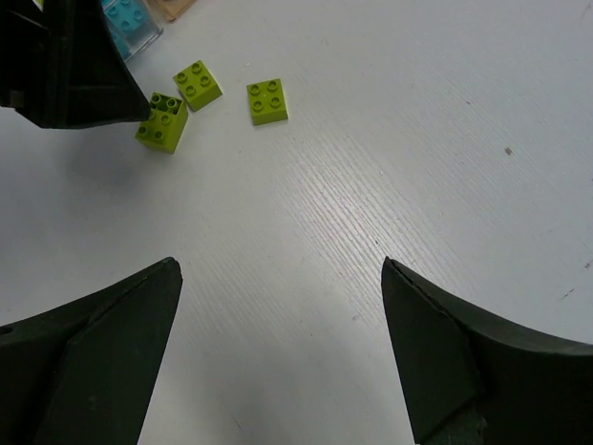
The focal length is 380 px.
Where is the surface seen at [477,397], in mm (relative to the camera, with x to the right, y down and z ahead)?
(36, 35, 73)

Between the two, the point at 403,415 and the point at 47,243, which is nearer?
the point at 403,415

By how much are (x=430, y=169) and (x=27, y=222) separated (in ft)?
1.24

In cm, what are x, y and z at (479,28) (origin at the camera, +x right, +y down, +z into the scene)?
(17.3, -18.3, 35.1)

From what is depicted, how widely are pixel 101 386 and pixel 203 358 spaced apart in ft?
0.78

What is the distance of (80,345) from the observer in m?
0.08

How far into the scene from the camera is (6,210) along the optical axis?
357mm

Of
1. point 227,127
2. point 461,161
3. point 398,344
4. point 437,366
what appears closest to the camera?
point 437,366

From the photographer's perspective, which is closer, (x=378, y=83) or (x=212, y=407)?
(x=212, y=407)

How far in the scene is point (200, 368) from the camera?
313 millimetres

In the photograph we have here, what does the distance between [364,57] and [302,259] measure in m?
0.20

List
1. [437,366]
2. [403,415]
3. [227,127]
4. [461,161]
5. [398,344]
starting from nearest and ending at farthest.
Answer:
[437,366] → [398,344] → [403,415] → [461,161] → [227,127]

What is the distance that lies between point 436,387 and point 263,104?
286mm

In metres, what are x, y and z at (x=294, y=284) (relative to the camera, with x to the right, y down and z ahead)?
(-0.002, 0.053, 0.320)

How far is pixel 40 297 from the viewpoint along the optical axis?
338 mm

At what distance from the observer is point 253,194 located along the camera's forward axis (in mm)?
339

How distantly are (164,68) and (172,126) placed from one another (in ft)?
0.26

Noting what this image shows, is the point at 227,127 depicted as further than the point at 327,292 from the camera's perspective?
Yes

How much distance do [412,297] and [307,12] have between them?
34.5cm

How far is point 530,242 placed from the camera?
0.31 metres

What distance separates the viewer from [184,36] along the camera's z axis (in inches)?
14.85

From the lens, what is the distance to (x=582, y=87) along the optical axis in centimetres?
33.1

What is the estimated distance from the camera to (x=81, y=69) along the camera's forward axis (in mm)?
214
